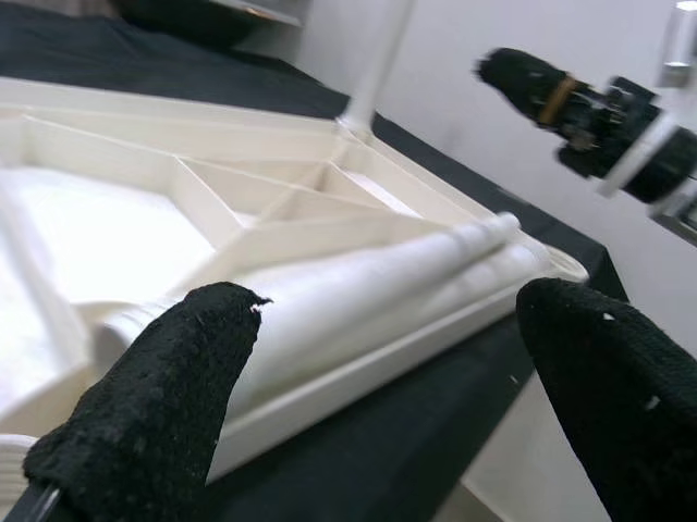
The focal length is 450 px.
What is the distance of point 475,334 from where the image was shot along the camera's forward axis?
0.298 m

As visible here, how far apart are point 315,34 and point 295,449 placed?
0.963 m

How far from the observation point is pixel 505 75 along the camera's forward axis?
0.305 metres

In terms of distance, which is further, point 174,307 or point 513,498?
point 513,498

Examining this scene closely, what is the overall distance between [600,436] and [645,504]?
0.037ft

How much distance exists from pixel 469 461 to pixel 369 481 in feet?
0.220

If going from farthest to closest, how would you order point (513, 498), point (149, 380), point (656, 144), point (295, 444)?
1. point (513, 498)
2. point (656, 144)
3. point (295, 444)
4. point (149, 380)

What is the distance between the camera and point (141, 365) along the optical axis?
0.065m

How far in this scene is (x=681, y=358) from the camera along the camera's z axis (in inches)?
2.61

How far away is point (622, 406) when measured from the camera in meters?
0.068

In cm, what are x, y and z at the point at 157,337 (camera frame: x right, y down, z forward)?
(-3.2, 1.3, 7.2)

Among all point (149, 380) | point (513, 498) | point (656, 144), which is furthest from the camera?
point (513, 498)

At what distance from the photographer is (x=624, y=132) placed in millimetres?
286

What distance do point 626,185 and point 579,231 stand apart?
1.561ft

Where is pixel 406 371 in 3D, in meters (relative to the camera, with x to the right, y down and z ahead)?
(0.030, 0.063, 0.251)

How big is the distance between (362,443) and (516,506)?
86.6 cm

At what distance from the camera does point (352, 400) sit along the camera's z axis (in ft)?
0.715

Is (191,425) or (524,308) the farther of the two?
(524,308)

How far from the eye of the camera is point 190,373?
0.219 feet

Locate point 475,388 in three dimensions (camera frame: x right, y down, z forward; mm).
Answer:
(72, 76, 262)

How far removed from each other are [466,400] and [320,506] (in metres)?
0.114

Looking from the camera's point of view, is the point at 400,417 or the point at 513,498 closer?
the point at 400,417

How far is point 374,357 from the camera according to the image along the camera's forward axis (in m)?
0.220
